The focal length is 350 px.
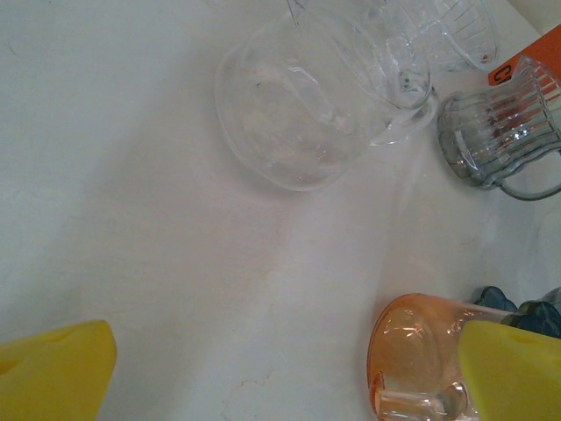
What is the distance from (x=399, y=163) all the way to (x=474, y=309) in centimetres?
14.0

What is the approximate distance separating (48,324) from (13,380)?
0.097 m

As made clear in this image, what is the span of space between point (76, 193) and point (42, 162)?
2.0cm

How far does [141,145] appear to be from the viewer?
7.26 inches

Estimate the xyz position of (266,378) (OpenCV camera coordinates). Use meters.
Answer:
(-0.008, 0.094, 0.192)

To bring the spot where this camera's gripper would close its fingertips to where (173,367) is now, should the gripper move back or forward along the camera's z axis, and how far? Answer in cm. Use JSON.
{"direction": "forward", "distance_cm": 7.3}

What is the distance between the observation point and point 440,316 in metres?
0.222

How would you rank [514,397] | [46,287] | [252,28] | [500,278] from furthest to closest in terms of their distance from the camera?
[500,278]
[252,28]
[46,287]
[514,397]

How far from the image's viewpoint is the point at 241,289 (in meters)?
0.197

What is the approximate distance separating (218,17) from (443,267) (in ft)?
0.902

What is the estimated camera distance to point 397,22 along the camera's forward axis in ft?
1.011

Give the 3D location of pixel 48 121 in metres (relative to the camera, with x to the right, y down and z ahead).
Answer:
(-0.111, -0.042, 0.163)

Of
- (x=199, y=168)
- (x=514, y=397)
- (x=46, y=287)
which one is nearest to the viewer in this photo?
(x=514, y=397)

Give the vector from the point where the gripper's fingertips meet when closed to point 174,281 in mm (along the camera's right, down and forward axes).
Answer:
(-56, 2, 84)

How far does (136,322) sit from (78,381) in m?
0.087

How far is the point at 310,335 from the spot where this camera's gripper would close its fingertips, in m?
0.130

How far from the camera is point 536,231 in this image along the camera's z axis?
44.2 cm

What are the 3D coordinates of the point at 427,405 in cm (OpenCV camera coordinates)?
(7.0, 9.4, 16.4)

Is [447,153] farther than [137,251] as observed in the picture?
Yes

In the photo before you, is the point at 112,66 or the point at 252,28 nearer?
the point at 112,66

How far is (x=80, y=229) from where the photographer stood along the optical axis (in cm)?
15.9

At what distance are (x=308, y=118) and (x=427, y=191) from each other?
0.555 feet

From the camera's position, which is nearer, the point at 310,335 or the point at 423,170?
the point at 310,335

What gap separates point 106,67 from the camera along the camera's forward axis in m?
0.184

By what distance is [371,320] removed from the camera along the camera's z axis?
24.6cm

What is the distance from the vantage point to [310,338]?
0.704 ft

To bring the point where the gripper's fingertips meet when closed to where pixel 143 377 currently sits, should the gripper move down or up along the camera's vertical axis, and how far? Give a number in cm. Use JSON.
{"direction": "down", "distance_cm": 4.3}
